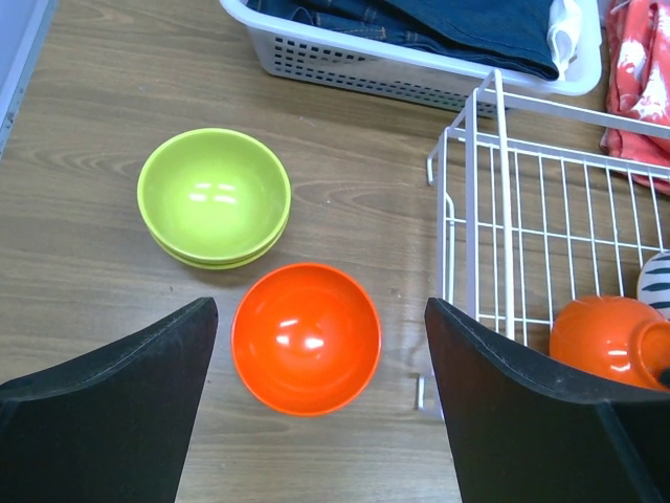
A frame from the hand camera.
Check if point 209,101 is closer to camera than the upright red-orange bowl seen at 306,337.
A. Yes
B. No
B. No
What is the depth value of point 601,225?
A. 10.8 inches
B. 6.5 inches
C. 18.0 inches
C. 18.0 inches
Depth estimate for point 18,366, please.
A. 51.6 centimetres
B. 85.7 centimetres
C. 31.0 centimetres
C. 31.0 centimetres
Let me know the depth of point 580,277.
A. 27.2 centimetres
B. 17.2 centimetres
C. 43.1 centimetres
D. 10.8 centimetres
C. 43.1 centimetres
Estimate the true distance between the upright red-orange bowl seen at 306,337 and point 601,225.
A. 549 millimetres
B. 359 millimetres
B. 359 millimetres
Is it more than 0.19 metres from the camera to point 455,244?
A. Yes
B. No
A. Yes
